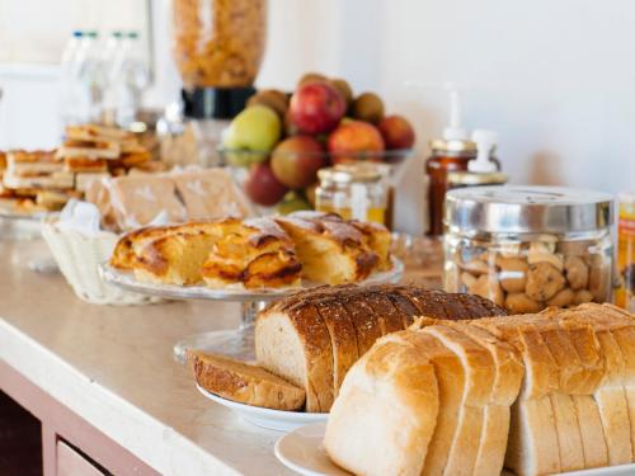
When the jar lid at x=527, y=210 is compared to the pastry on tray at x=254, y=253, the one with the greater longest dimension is the pastry on tray.
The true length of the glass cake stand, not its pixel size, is 0.9 ft.
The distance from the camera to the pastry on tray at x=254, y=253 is 5.1 ft.
